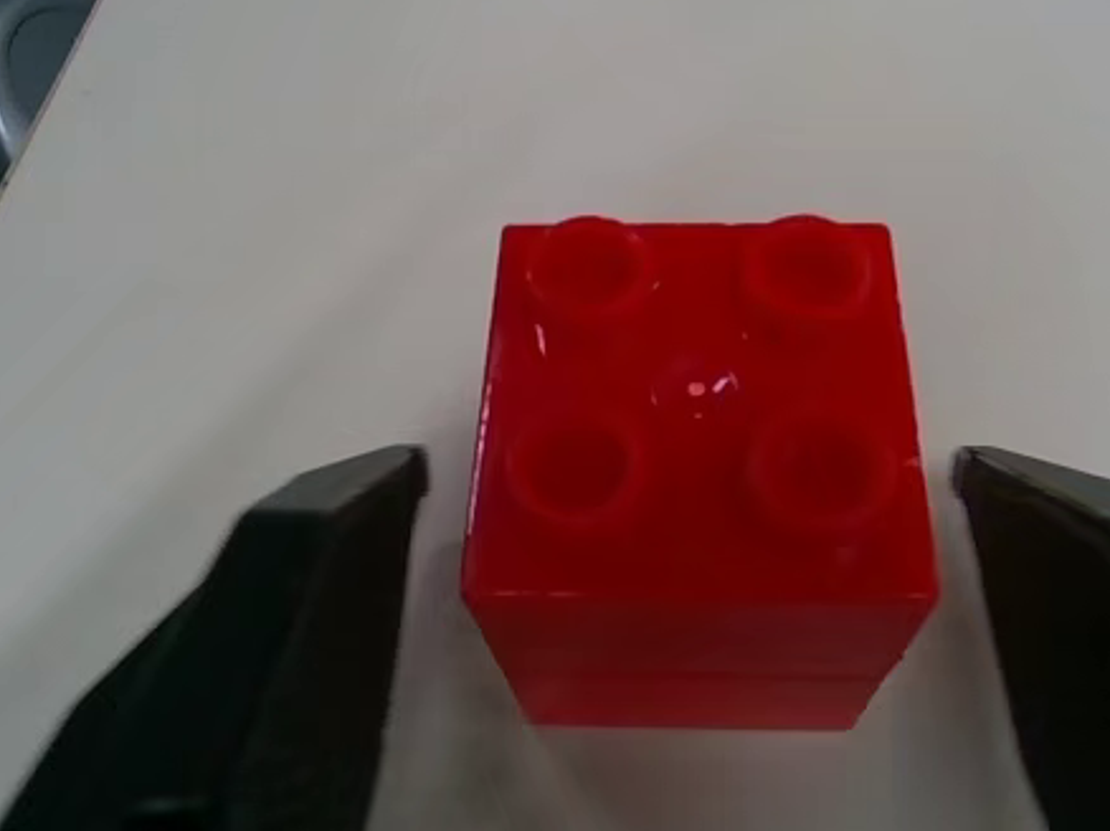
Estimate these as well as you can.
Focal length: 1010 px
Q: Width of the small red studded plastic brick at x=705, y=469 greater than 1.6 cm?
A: yes
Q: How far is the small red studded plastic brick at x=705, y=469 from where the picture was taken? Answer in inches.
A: Maybe 3.0 in.
